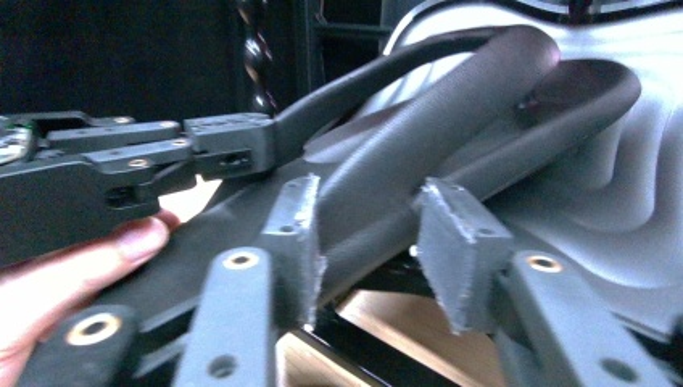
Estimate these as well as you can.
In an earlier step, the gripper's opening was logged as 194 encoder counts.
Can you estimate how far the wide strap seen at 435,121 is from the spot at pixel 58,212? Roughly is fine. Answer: about 12 centimeters
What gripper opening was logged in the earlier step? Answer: 194 encoder counts
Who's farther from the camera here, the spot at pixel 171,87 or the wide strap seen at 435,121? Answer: the spot at pixel 171,87
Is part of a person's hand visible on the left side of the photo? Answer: Yes, it is
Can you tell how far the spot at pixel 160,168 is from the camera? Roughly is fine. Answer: about 13 centimeters
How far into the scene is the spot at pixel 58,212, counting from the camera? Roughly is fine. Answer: about 11 centimeters
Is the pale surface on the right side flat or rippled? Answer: Rippled
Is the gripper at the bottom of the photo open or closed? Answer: The gripper is open.
